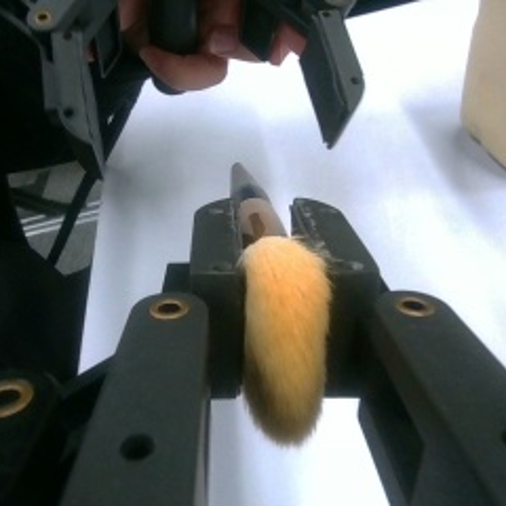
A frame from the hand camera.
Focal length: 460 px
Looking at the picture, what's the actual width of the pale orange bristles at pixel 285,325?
My estimate is 1.3 centimeters.

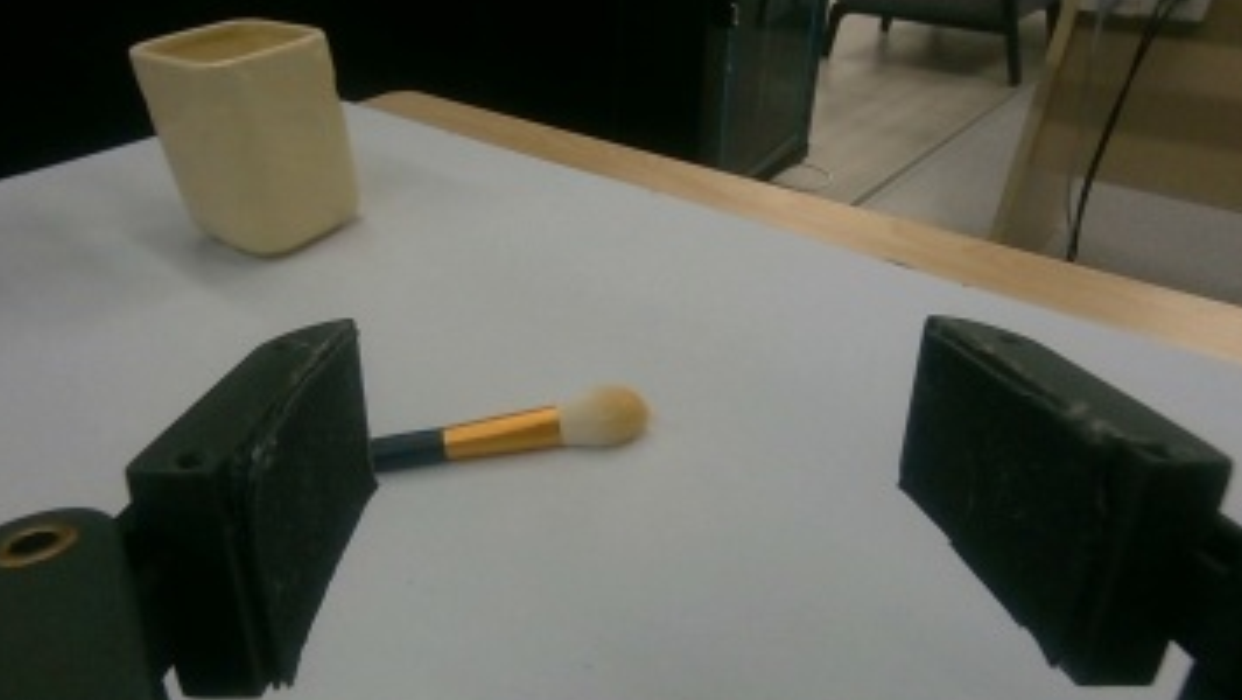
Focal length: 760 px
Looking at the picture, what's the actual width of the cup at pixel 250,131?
My estimate is 10.2 centimeters.

